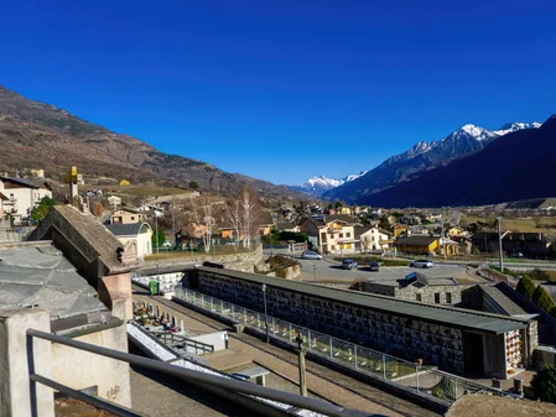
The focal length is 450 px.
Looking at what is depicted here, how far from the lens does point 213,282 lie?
27.6 metres

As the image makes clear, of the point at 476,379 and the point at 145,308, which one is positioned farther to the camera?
the point at 145,308

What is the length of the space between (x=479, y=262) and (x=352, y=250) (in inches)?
927

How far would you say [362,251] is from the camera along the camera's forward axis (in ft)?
246

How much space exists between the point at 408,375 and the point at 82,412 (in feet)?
33.6

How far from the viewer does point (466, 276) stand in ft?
139

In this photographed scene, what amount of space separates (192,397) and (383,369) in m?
8.41

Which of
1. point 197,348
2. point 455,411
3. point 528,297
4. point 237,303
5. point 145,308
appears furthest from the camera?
point 528,297

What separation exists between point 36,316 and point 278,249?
60973 mm

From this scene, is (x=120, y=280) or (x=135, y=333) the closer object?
(x=120, y=280)

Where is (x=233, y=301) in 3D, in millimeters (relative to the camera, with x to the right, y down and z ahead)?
(-2446, 5139, 25198)

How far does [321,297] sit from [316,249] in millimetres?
54298

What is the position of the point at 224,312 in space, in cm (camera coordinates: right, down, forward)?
(-234, 461, 2020)

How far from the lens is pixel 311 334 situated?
15.4 metres

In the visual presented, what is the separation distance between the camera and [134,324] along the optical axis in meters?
11.9

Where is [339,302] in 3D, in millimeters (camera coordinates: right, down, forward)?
(2453, 3724, 17827)

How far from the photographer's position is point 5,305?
14.2ft

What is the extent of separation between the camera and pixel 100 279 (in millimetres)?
4879

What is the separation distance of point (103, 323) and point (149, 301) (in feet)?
63.2

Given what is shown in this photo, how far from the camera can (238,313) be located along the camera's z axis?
19.6 metres

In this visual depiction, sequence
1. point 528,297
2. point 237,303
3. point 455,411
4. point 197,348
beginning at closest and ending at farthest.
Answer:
1. point 455,411
2. point 197,348
3. point 237,303
4. point 528,297

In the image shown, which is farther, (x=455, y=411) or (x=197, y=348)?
(x=197, y=348)

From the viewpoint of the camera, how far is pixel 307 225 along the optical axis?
3062 inches
